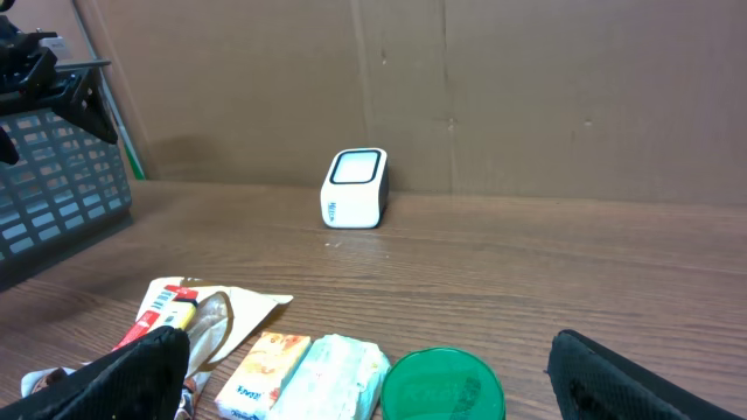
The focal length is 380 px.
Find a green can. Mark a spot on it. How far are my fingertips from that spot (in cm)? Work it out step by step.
Where the fingertips would meet: at (369, 347), depth ~ 9.5 cm
Green can: at (441, 385), depth ~ 20.5 cm
Forward = object depth - fingertip depth = 20.5 - 9.5 = 11.0 cm
Right of the fingertips ~ 3.9 cm
Down from the fingertips ~ 6.2 cm
Distance = sqrt(forward**2 + right**2 + down**2) = sqrt(11.0**2 + 3.9**2 + 6.2**2) = 13.2 cm
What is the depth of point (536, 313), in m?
0.361
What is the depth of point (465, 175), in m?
0.620
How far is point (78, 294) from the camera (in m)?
0.496
